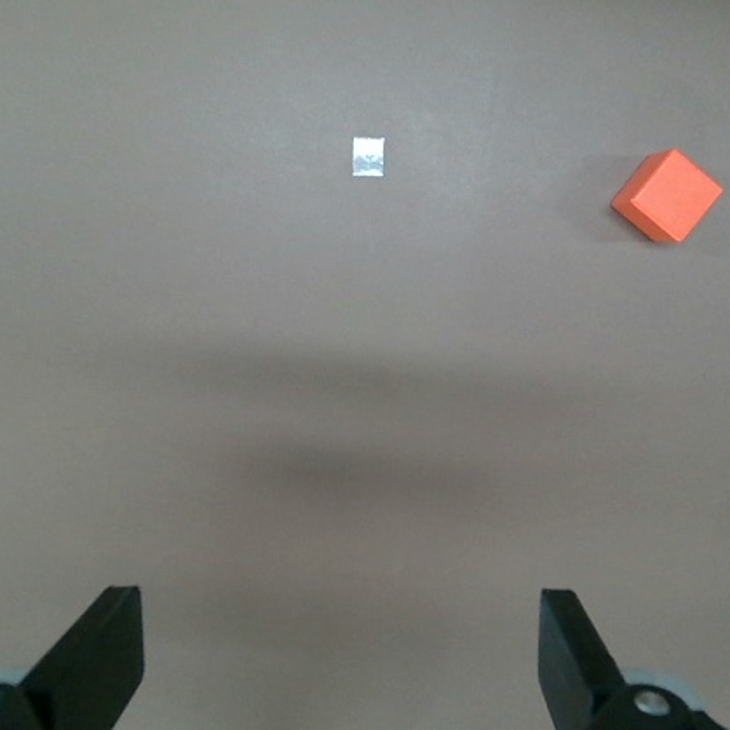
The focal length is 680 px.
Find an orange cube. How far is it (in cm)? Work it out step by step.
Position in the image: (668, 194)
Endpoints: (639, 229), (694, 164)
Size in pixels = √((694 − 639)² + (229 − 164)²) = 85 px
Real size ≈ 5.9 cm
Depth = focal length × real size ÷ size in pixels = 680 × 5.9 ÷ 85 = 47.2 cm
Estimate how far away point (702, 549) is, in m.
0.585
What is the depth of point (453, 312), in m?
0.552
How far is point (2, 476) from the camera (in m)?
0.579
